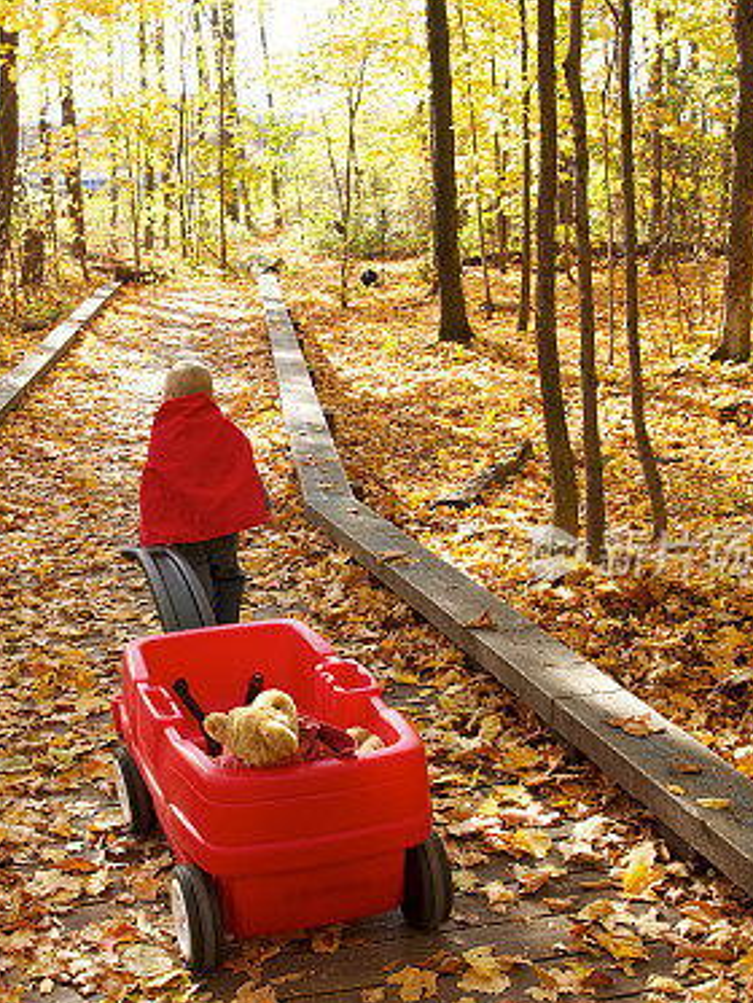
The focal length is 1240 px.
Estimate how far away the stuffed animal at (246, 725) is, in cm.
341.6
